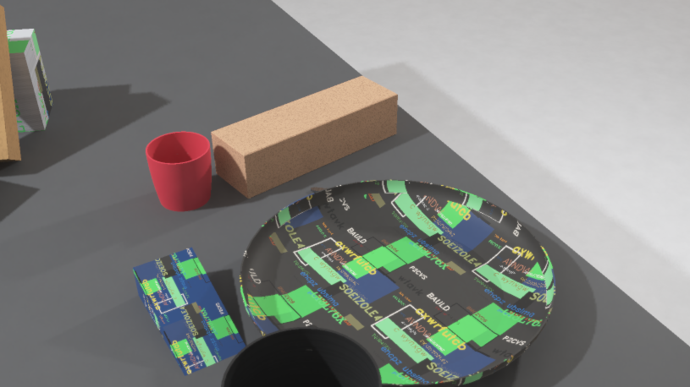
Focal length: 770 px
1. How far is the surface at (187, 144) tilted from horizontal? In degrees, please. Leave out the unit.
87
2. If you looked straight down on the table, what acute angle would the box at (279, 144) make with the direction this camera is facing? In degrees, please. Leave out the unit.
51
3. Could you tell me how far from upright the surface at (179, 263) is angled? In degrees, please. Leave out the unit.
74
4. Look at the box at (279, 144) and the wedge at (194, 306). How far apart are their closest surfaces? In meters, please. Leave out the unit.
0.114
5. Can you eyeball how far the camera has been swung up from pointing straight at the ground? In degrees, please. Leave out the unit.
55
